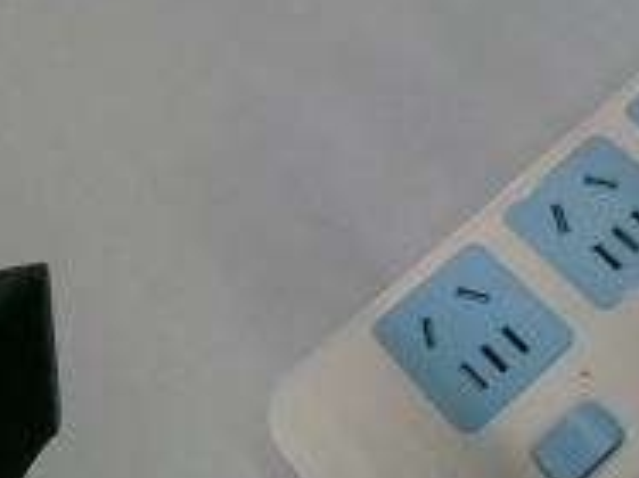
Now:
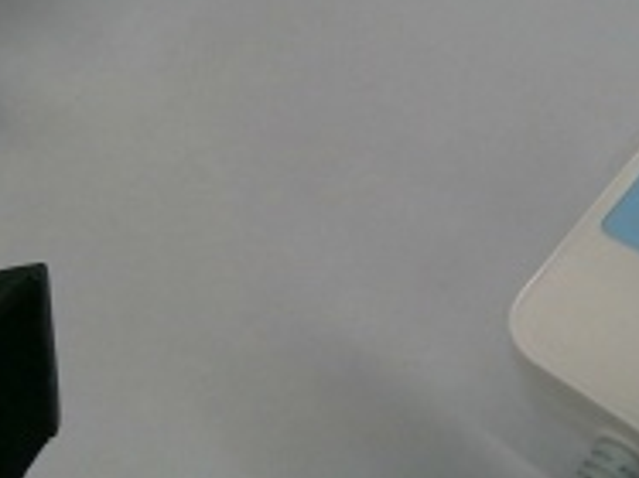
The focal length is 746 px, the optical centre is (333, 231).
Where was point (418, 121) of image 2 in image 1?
[273, 134]
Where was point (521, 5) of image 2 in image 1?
[402, 23]
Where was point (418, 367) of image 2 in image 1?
[211, 397]
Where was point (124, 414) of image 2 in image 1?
out of view
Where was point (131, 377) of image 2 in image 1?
out of view
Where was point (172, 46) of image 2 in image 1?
out of view
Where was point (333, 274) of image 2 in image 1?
[158, 284]
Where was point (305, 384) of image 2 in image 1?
[110, 390]
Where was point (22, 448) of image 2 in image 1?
on the gripper
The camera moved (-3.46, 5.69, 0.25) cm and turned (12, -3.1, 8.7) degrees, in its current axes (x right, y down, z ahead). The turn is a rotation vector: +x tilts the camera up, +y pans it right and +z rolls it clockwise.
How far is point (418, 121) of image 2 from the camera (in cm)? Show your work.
Match in image 1: (273, 134)
Lens distortion: small
With the camera's turn undone = (273, 134) rotated by (-12, 3.1, -8.7) degrees = (312, 297)
Disparity in y = 297 - 121 = 176 px
Pixels from centre = 297 - 231 = 66 px
Depth = (focal length × move down - pixels from centre × move ahead) / disparity = (746 × 5.69 - 66 × 0.25) / 176 = (4244.74 - 16.5) / 176 = 4228.24 / 176 = 24.0 cm
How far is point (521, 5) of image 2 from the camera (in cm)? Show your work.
Match in image 1: (402, 23)
Lens distortion: small
With the camera's turn undone = (402, 23) rotated by (-12, 3.1, -8.7) degrees = (420, 172)
Disparity in y = 172 - 5 = 167 px
Pixels from centre = 172 - 231 = -59 px
Depth = (focal length × move down - pixels from centre × move ahead) / disparity = (746 × 5.69 - (-59) × 0.25) / 167 = (4244.74 - (-14.75)) / 167 = 4259.49 / 167 = 25.5 cm
